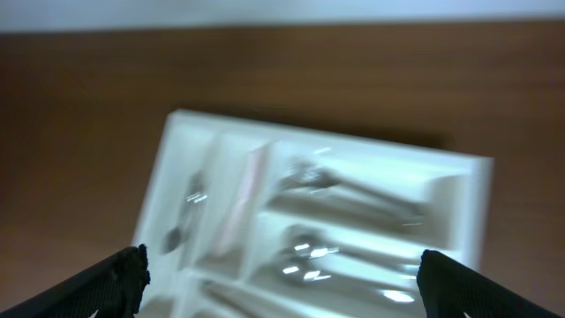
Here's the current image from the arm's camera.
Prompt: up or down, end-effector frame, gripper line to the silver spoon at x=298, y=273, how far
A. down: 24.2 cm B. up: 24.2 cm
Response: A

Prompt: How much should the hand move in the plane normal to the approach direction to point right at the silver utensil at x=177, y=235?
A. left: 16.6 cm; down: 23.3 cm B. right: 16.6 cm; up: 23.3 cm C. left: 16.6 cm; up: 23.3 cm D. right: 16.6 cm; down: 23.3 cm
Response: A

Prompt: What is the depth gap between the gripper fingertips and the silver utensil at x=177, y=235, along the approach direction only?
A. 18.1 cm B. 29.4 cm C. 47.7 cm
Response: B

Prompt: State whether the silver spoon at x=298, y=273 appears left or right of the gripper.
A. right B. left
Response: A

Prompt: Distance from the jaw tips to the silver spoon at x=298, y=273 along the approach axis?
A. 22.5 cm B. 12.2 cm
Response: A

